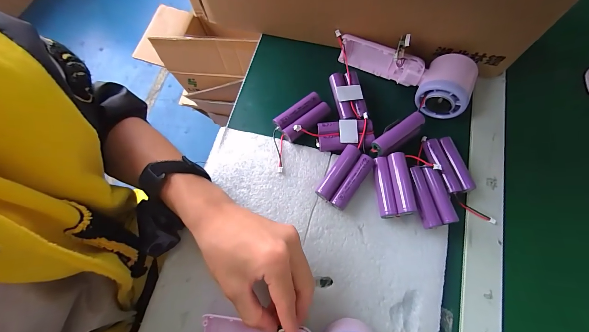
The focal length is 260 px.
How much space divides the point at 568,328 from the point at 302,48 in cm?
69.1

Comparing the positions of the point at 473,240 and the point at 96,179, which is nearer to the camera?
the point at 96,179

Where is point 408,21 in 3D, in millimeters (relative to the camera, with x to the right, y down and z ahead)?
(128, -162, 295)

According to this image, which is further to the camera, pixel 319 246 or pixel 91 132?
pixel 319 246

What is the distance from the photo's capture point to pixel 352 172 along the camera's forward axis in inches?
11.10

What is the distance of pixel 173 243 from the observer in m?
0.268

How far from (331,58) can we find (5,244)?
35.7 centimetres

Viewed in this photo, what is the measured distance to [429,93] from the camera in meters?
0.305

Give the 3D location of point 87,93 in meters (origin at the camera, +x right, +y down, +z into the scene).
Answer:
(-0.200, -0.070, 0.254)

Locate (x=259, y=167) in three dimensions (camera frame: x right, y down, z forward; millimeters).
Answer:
(-40, 1, 306)

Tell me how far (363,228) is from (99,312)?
269mm

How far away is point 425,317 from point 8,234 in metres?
0.319

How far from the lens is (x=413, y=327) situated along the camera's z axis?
0.253 meters

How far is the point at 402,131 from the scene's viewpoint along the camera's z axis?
0.979 ft

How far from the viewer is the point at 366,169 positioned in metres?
0.282

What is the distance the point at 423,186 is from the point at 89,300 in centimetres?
34.9

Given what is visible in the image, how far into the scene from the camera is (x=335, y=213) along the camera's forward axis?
0.289 meters

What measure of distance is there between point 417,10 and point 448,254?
0.854 feet

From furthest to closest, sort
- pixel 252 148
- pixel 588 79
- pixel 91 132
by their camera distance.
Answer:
pixel 588 79 > pixel 252 148 > pixel 91 132

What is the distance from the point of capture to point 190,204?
0.236 metres

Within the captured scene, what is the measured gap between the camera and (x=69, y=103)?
0.202 m

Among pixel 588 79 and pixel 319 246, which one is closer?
pixel 319 246

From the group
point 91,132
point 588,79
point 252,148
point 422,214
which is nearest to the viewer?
point 91,132
